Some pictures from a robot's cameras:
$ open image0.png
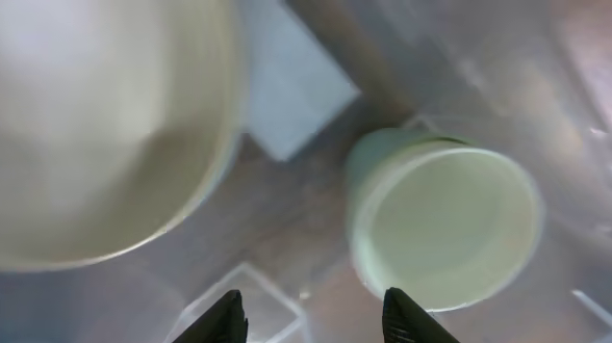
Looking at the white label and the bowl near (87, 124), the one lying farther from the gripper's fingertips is the bowl.
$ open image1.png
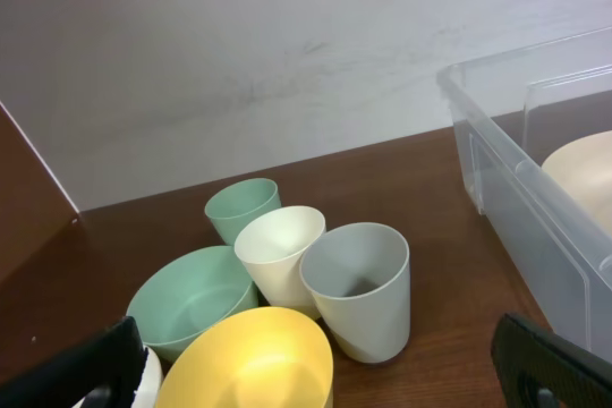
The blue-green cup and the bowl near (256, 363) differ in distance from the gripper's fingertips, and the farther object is the blue-green cup.
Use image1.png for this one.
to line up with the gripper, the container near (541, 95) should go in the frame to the left.
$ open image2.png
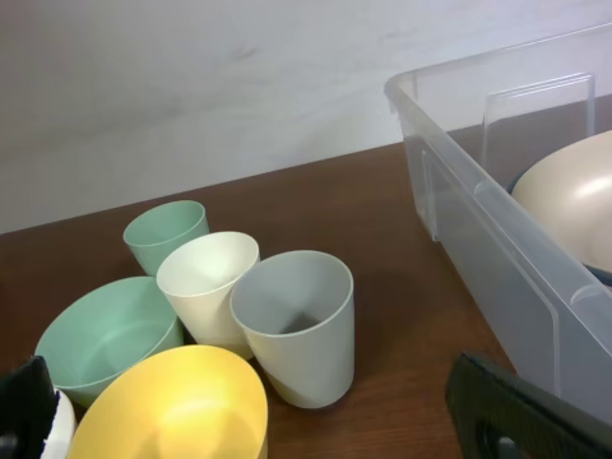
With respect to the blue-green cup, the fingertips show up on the right side of the frame.
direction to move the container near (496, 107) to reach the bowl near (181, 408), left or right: left
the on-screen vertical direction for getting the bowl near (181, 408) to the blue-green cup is up
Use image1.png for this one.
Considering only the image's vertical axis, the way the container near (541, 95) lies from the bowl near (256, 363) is up.
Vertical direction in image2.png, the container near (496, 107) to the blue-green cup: down.
